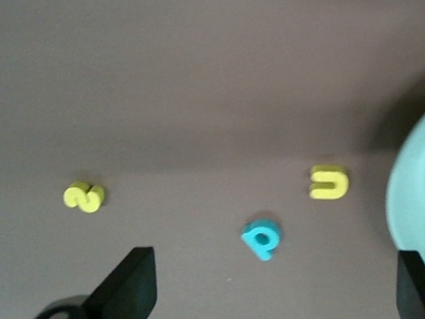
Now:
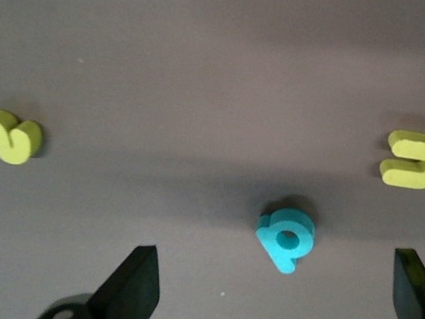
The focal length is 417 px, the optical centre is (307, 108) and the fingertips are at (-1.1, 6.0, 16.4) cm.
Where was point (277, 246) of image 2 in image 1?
[257, 243]
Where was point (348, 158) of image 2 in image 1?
[289, 184]
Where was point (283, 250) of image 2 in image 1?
[261, 246]
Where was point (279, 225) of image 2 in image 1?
[256, 230]
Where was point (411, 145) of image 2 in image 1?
[324, 174]
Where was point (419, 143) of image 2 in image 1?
[328, 172]
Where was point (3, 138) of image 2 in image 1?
[83, 197]
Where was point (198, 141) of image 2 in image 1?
[199, 185]
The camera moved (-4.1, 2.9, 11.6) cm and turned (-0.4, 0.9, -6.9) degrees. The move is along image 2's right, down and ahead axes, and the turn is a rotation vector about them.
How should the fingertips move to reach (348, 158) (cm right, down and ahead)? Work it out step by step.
In image 1: (289, 184)
Lens distortion: small
Without the rotation = (289, 184) rotated by (0.4, -0.9, 6.9) degrees = (274, 178)
Parallax in x = 274 - 348 = -74 px
Pixels from centre = 274 - 307 = -33 px
Depth = (focal length · move right - pixels from centre · move ahead) / parallax = (417 · (-4.1) - (-33) · 11.6) / (-74) = (-1709.7 - (-382.8)) / (-74) = -1326.9 / (-74) = 17.9 cm
Right of the camera = (x - centre x) · depth / focal length = (348 - 307) · 17.9 / 417 = 1.8 cm
Down from the camera = (y - centre y) · depth / focal length = (158 - 108) · 17.9 / 417 = 2.1 cm
Offset = (right, down, depth) - fingertips = (1.8, 2.1, 17.9) - (-1.1, 6.0, 16.4) = (2.9, -3.9, 1.5) cm
Would closing now pinch that exact spot? no
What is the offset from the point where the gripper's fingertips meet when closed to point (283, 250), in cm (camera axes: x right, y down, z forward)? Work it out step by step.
In image 1: (261, 246)
Lens distortion: small
Without the rotation = (261, 246) rotated by (0.4, -0.9, 6.9) degrees = (238, 236)
Parallax in x = 238 - 283 = -45 px
Pixels from centre = 238 - 307 = -69 px
Depth = (focal length · move right - pixels from centre · move ahead) / parallax = (417 · (-4.1) - (-69) · 11.6) / (-45) = (-1709.7 - (-800.4)) / (-45) = -909.3 / (-45) = 20.2 cm
Right of the camera = (x - centre x) · depth / focal length = (283 - 307) · 20.2 / 417 = -1.2 cm
Down from the camera = (y - centre y) · depth / focal length = (250 - 108) · 20.2 / 417 = 6.9 cm
Offset = (right, down, depth) - fingertips = (-1.2, 6.9, 20.2) - (-1.1, 6.0, 16.4) = (-0.1, 0.9, 3.8) cm
Would closing now pinch that exact spot? no
